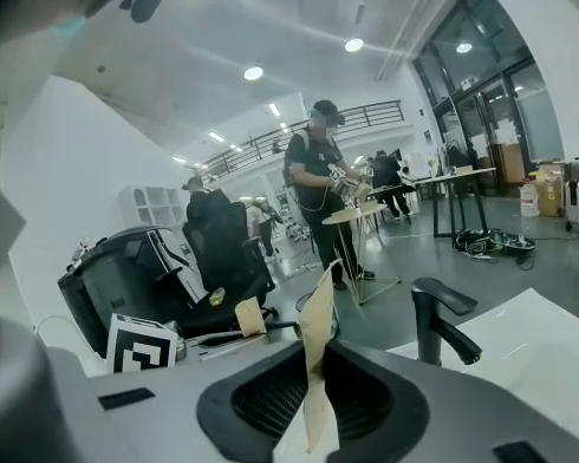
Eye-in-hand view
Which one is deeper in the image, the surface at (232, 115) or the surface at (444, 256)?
the surface at (232, 115)
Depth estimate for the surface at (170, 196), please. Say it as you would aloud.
two hundred eighty-four centimetres
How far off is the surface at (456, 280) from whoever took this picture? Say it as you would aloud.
ninety-five centimetres
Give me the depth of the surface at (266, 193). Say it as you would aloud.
six hundred two centimetres
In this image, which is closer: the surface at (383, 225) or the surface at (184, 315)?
the surface at (184, 315)
